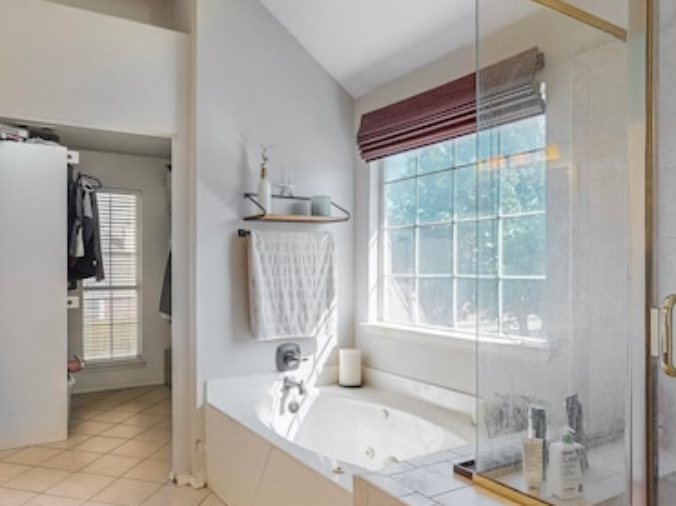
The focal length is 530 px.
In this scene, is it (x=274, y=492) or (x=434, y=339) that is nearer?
(x=274, y=492)

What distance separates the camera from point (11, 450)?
3177 mm

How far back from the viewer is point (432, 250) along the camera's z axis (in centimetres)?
324

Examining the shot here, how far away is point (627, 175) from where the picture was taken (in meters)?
1.58

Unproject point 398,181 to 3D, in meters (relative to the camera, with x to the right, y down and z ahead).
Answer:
(0.36, -0.45, 3.45)

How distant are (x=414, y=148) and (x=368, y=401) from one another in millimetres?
1504

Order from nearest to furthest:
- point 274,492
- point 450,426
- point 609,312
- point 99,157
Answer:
1. point 609,312
2. point 274,492
3. point 450,426
4. point 99,157

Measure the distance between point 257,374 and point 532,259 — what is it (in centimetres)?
184

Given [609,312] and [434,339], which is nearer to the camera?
[609,312]

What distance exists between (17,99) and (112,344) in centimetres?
280

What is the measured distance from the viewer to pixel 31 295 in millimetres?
3262

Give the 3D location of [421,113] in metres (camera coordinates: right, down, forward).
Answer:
(0.45, -0.78, 3.08)

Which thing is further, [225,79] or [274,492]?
[225,79]

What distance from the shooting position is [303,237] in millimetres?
3304

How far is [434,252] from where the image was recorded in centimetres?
323

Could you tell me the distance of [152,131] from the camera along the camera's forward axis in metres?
2.96

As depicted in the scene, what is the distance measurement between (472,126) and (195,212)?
1543mm

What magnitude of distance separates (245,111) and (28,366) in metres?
2.17

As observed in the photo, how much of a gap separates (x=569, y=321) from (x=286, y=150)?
2.05 meters

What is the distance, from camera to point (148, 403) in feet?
14.5

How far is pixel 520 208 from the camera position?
1.89m

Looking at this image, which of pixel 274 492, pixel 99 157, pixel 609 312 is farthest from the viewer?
pixel 99 157

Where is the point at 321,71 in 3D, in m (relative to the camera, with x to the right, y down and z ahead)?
(-0.13, -1.17, 3.49)
